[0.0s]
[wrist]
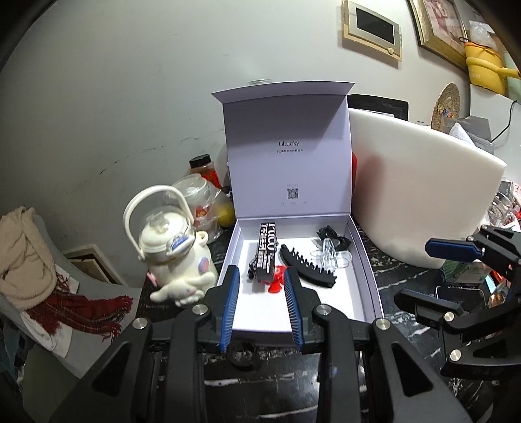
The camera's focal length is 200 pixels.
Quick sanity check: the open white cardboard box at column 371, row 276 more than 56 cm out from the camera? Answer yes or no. No
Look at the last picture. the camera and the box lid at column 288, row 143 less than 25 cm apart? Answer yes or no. No
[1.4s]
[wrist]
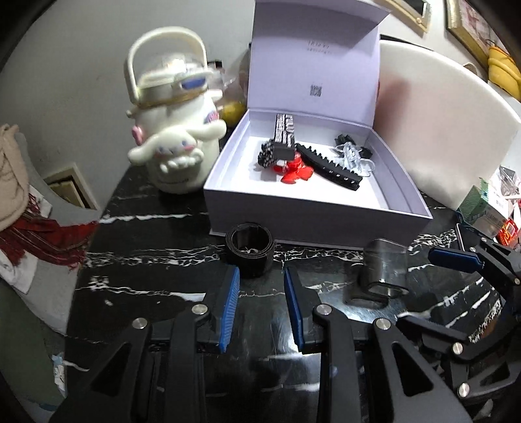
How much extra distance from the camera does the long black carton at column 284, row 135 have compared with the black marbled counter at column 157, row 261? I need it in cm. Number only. 6.0
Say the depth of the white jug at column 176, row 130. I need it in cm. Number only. 15.9
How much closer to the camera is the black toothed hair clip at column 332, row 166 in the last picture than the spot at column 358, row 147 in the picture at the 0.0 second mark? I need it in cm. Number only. 9.0
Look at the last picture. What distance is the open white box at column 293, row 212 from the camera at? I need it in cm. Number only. 16.4
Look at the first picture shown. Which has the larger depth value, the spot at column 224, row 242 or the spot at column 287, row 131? spot at column 224, row 242
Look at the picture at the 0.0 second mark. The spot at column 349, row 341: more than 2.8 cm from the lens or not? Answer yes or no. Yes
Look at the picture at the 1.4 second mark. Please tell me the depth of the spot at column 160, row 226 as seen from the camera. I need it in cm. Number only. 20.5
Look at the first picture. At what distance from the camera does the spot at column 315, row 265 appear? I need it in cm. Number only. 32.4
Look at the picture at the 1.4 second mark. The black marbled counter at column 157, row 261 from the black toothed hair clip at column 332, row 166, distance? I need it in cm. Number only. 24.6
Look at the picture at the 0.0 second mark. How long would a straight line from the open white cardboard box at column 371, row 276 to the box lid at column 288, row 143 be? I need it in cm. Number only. 25.4
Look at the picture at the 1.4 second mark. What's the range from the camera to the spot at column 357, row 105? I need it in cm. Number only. 27.3
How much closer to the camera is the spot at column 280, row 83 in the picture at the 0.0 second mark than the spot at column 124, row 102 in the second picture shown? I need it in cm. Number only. 15.9
